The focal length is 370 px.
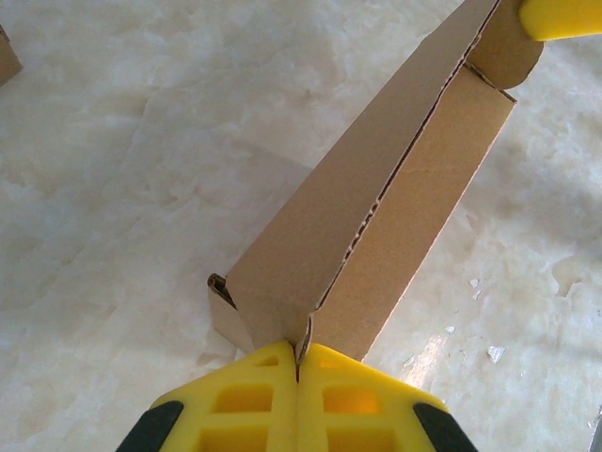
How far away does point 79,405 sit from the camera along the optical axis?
0.222 m

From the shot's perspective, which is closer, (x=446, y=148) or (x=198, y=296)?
(x=446, y=148)

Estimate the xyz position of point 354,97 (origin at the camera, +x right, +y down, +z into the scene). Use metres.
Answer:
(0.055, -0.121, 0.340)

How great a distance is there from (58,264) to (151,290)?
6.3 centimetres

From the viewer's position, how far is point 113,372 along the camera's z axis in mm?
231

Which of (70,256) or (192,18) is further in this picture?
(192,18)

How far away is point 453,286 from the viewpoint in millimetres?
303

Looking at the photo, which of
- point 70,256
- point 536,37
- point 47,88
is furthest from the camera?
point 47,88

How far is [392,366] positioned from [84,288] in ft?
0.727

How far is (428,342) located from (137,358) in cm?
20.9

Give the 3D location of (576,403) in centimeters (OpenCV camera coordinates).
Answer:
(22.6, 14.0, 29.5)

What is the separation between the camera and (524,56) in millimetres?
148

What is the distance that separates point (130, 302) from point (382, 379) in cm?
21.6

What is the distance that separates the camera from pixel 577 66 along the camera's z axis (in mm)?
430

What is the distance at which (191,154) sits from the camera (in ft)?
0.942

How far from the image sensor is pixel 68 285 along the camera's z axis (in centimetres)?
24.0

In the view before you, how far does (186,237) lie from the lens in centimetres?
26.7

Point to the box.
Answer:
(376,207)
